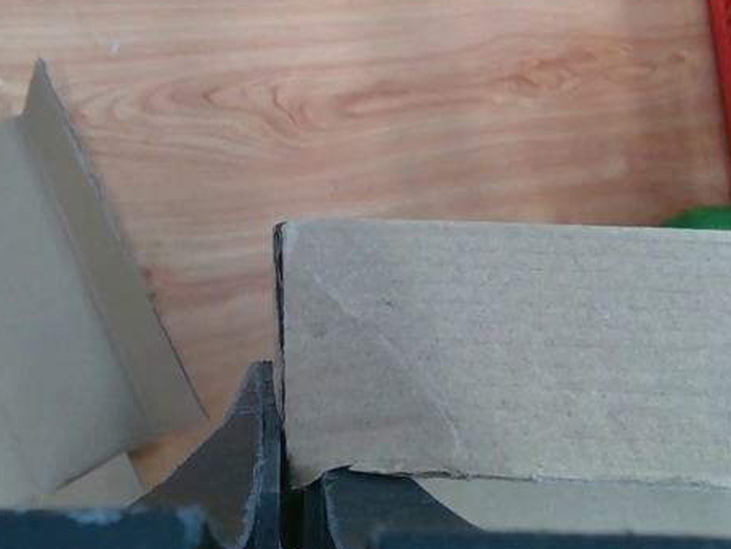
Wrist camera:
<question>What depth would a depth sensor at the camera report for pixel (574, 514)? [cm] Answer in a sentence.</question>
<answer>The photo places pixel (574, 514) at a depth of 18.4cm.</answer>
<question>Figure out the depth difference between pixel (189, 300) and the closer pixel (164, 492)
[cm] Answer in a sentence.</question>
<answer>The additional distance from the camera to pixel (189, 300), beyond pixel (164, 492), is 28.9cm.</answer>
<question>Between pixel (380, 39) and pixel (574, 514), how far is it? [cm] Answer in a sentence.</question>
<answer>The straight-line distance between pixel (574, 514) and pixel (380, 39) is 34.2cm.</answer>
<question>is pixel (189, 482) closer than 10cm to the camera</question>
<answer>yes</answer>
